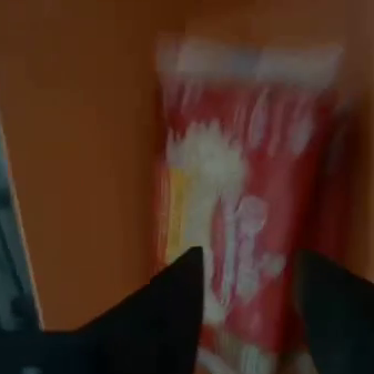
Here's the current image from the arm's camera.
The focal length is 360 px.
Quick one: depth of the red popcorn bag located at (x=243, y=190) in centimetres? 16.6 centimeters.
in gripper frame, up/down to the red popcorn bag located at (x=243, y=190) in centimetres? Up 0.4 centimeters.
